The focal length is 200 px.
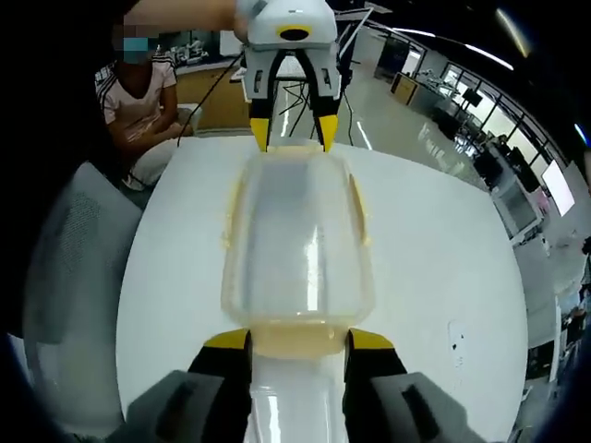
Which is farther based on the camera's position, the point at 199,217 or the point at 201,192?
the point at 201,192

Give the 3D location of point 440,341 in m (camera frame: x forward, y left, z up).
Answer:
(0.240, -0.260, -0.192)

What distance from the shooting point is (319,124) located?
18.1 cm

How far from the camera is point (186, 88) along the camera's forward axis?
0.912m

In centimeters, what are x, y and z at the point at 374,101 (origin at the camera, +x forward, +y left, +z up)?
(279.8, -145.5, 254.2)

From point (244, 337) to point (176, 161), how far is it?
41.9cm

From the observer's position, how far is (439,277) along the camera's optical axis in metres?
0.304

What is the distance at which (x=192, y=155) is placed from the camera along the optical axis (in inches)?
14.59

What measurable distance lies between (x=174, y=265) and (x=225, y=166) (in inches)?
8.71

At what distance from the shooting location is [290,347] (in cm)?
11.4

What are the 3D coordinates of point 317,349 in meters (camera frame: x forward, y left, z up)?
(0.113, -0.013, -0.075)

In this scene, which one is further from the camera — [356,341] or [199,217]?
[199,217]

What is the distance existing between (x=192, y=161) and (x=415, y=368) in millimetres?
582

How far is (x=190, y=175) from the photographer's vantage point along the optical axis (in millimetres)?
339

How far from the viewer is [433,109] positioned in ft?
9.615

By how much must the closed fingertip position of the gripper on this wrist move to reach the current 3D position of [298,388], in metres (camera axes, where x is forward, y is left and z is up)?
(0.068, 0.009, -0.142)

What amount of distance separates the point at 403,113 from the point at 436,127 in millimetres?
1022

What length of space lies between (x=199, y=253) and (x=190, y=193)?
5.04 inches

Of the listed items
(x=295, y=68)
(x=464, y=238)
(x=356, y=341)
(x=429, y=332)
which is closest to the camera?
(x=356, y=341)

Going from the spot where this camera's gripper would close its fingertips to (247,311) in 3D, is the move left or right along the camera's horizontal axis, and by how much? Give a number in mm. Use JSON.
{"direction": "left", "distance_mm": 72}

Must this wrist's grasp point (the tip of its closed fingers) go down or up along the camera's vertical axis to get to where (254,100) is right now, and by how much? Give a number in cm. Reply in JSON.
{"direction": "up", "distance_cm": 19.6}

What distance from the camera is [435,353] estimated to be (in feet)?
0.753

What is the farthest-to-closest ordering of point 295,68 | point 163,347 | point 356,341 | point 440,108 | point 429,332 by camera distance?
point 440,108 → point 295,68 → point 429,332 → point 163,347 → point 356,341

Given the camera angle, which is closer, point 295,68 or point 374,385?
point 374,385

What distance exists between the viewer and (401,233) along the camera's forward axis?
34.0 centimetres

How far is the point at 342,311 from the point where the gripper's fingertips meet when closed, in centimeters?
13.6

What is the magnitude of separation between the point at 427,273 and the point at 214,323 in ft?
1.204
